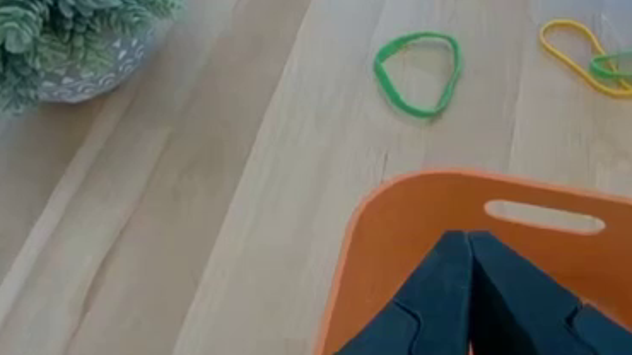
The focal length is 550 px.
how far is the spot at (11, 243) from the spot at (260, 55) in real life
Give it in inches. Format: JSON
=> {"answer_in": 6.5}
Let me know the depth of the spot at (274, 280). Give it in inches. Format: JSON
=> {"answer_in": 10.9}
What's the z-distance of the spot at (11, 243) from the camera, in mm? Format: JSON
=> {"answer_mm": 302}
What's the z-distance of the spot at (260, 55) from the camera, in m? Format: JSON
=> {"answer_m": 0.346}
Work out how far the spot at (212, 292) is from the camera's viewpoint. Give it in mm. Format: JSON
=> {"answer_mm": 277}
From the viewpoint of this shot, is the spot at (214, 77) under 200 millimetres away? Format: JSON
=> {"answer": false}
